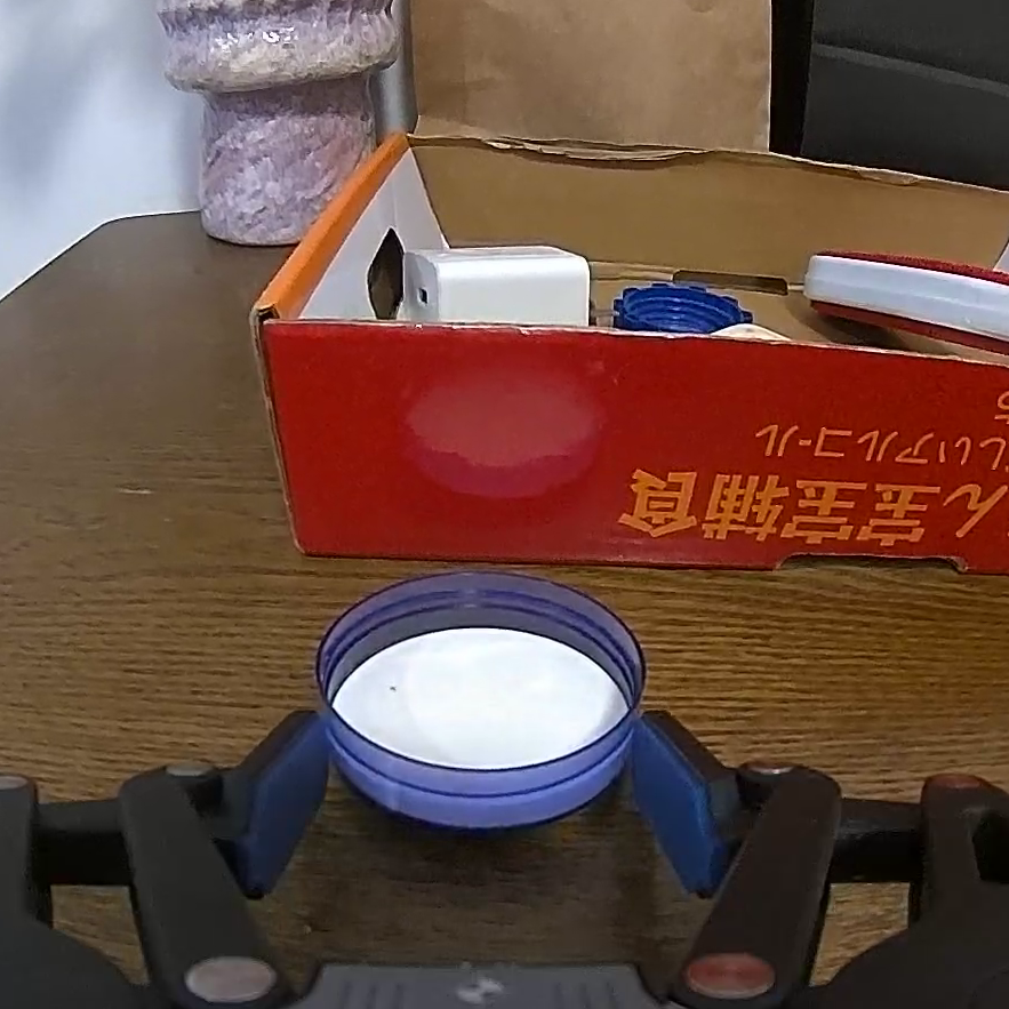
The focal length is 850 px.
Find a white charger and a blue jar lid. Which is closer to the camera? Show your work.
White charger: at (453, 286), depth ≈ 25.5 cm
Blue jar lid: at (510, 683), depth ≈ 16.0 cm
Compare the depths: 16.0 < 25.5
Closer: blue jar lid
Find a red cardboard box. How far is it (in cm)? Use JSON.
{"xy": [421, 441], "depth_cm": 20.2}
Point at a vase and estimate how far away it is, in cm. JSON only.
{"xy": [274, 13], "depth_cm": 35.8}
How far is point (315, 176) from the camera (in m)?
0.427
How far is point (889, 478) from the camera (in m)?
0.199
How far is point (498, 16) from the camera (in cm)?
41.1
